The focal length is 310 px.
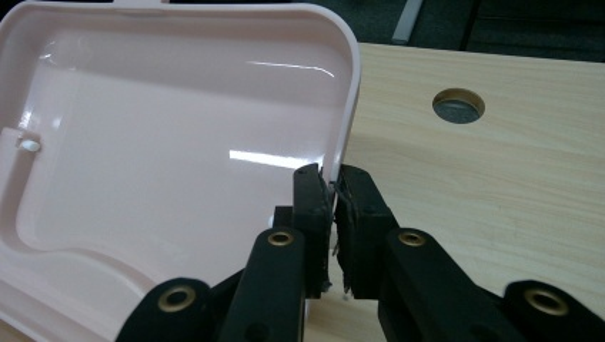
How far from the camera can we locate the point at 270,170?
6.22 inches

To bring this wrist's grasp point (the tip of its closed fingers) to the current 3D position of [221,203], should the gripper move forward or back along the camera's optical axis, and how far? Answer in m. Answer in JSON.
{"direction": "forward", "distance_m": 0.054}

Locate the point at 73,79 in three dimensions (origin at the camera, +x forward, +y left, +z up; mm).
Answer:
(200, 148, 59)

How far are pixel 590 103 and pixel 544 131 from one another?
0.06 m

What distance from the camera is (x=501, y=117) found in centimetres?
30.4

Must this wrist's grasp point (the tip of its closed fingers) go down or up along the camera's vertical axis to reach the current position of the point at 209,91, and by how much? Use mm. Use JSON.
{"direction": "up", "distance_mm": 51}

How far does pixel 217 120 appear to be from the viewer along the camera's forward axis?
0.17 m

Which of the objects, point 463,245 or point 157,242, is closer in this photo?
point 157,242

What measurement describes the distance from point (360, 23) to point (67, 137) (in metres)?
1.52

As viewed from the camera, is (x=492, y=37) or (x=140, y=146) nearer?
(x=140, y=146)

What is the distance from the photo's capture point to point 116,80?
0.632 feet

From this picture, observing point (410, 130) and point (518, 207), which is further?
point (410, 130)

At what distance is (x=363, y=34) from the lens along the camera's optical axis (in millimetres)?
1438

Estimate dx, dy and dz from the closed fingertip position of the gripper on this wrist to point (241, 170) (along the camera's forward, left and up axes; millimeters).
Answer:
(51, 41, 7)

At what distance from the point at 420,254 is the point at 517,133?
29.5 cm

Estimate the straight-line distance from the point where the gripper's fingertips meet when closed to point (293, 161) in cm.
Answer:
4.4

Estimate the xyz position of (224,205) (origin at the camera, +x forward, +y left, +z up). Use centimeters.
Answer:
(16.6, 4.1, -1.9)

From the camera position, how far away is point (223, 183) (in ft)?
0.55

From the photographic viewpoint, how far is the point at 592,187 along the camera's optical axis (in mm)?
253

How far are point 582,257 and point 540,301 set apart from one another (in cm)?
24.2

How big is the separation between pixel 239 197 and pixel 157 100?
3.14 inches

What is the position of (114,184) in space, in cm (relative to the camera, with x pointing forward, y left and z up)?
(18.9, 11.5, -0.9)

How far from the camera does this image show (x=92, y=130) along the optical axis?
0.20m

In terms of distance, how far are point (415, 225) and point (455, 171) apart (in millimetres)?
67

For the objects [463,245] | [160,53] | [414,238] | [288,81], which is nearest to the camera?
[414,238]

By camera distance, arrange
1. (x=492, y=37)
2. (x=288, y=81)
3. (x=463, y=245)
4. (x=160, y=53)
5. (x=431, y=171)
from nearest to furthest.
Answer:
1. (x=288, y=81)
2. (x=160, y=53)
3. (x=463, y=245)
4. (x=431, y=171)
5. (x=492, y=37)

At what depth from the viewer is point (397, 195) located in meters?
0.28
